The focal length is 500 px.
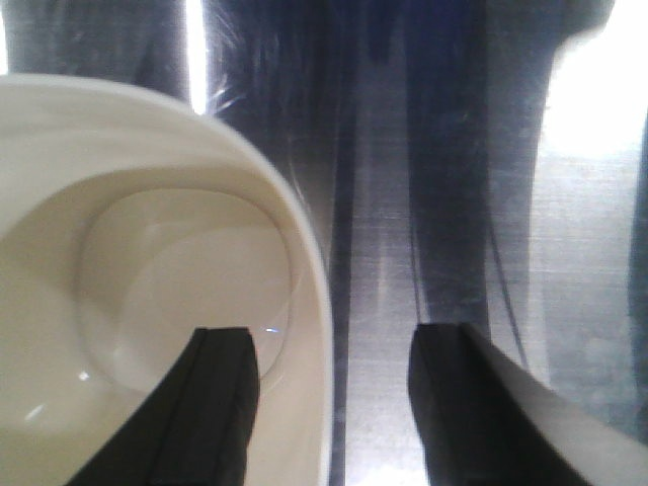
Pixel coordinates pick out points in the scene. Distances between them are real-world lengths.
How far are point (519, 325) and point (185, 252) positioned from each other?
0.149 m

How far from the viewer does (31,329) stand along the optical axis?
20.4 cm

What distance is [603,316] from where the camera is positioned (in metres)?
0.215

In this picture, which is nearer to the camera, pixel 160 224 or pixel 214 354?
pixel 214 354

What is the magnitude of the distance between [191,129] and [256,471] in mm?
117

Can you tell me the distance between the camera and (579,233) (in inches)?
8.45

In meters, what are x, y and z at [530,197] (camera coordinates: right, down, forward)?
(0.088, -0.012, 0.216)

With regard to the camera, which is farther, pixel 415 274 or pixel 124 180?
pixel 415 274

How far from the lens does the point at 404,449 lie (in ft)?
0.721

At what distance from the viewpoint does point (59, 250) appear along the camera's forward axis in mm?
204

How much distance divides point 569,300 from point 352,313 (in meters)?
0.092

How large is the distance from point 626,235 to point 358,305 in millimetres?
117

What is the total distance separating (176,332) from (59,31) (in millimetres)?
147

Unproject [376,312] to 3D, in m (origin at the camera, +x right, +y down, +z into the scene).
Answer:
(0.023, 0.038, 0.221)

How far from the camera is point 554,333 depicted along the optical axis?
21.6cm

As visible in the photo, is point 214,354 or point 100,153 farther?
point 100,153

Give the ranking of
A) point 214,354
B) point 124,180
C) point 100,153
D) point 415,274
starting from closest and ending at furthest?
point 214,354 < point 100,153 < point 124,180 < point 415,274

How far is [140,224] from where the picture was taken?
0.225 m

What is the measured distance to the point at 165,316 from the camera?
22.8 centimetres

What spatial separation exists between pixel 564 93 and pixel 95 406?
23.8 cm

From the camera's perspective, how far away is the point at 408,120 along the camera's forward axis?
0.717 feet

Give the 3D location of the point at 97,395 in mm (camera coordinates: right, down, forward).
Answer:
(-96, 72, 216)

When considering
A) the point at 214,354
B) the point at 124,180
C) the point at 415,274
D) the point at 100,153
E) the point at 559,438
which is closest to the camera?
the point at 559,438
